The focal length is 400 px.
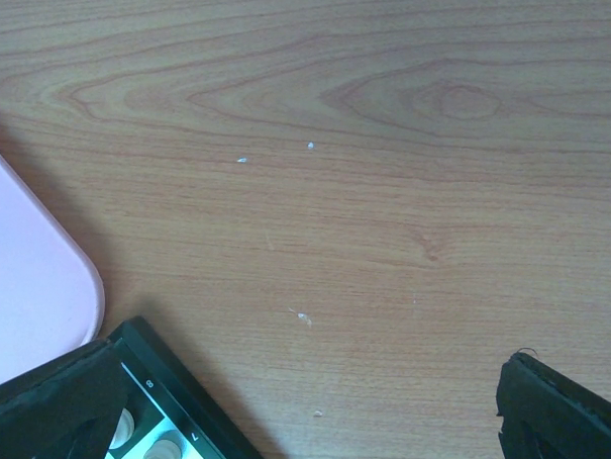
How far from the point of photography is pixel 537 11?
189mm

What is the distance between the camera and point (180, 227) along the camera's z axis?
0.20 meters

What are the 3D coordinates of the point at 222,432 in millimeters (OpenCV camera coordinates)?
(-38, 94, 182)

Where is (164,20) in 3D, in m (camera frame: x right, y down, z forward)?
(-0.076, -0.112, 0.210)

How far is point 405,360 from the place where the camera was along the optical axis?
7.39 inches

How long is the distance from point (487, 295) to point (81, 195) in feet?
0.70

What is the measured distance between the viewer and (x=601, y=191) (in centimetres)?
18.2

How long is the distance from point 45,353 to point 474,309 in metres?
0.22

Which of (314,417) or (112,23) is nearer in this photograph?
(314,417)

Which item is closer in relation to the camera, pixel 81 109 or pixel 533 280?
pixel 533 280

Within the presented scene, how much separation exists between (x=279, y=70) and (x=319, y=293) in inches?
4.52

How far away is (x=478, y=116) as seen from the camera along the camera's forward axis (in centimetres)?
19.0

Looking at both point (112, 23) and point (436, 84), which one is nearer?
point (436, 84)

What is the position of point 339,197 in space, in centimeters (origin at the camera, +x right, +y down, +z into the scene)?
(1.7, -1.6, 19.5)

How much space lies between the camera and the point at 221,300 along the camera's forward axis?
0.653 ft

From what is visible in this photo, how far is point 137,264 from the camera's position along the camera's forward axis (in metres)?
0.20

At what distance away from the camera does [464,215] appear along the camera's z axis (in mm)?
188

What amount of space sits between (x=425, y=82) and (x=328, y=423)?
0.17 meters

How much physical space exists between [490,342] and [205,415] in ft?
0.45

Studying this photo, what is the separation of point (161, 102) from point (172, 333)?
120mm

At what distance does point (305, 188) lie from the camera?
0.647 feet
